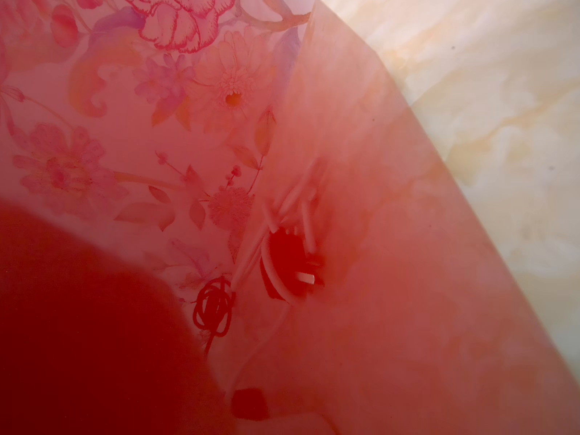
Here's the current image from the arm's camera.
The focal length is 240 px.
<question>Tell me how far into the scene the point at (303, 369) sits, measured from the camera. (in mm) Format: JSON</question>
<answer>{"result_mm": 120}</answer>
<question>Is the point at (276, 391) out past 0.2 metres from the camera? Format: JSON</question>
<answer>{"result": false}</answer>
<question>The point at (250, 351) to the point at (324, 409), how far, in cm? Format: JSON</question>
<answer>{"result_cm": 3.9}</answer>
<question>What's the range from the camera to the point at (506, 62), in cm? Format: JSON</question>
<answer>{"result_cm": 8.0}</answer>
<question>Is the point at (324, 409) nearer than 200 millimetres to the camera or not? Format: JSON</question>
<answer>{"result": true}</answer>
